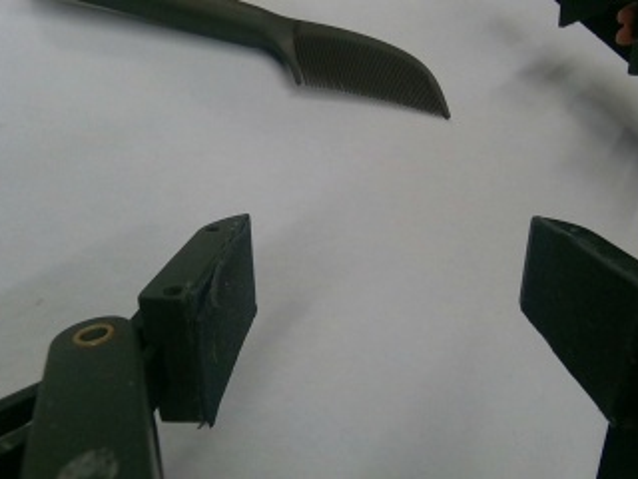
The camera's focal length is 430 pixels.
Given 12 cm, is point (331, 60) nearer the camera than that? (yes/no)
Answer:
No
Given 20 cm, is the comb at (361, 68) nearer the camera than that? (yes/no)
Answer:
No
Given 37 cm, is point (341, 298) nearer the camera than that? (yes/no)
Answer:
Yes
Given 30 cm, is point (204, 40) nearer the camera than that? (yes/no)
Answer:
Yes
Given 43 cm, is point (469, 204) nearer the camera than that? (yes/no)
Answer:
Yes
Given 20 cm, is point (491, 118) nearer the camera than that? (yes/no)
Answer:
No
